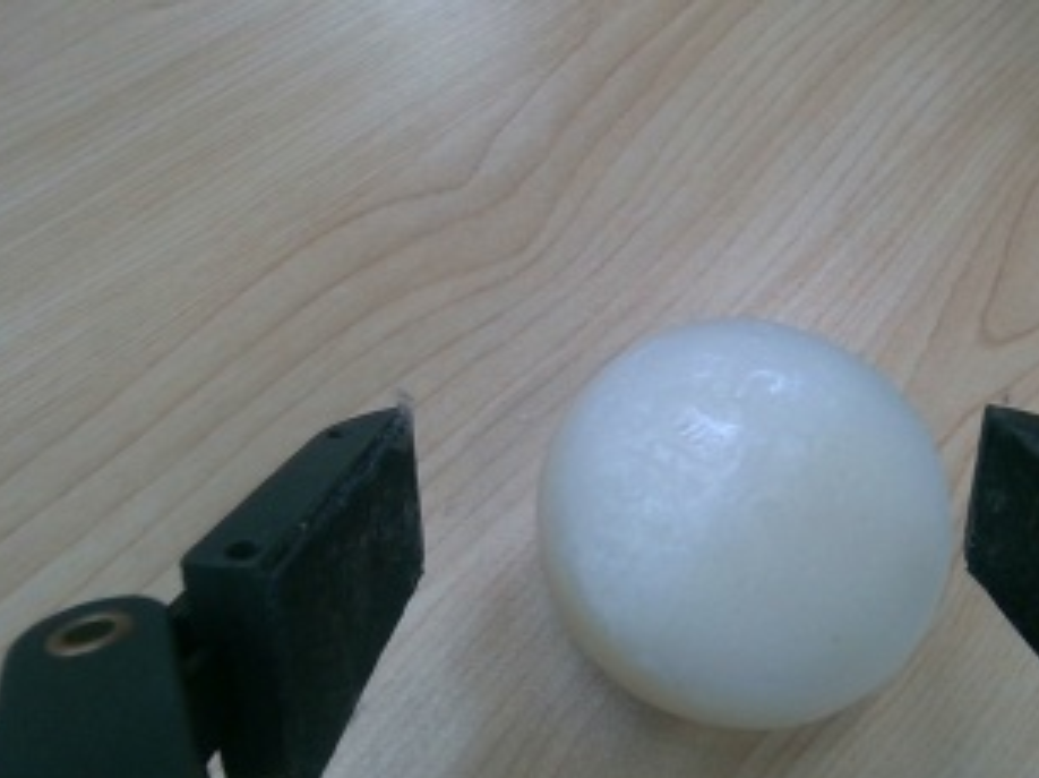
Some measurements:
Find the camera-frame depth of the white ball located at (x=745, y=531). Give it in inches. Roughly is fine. Around 4 inches
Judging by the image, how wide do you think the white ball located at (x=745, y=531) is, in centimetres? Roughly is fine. Around 6 centimetres
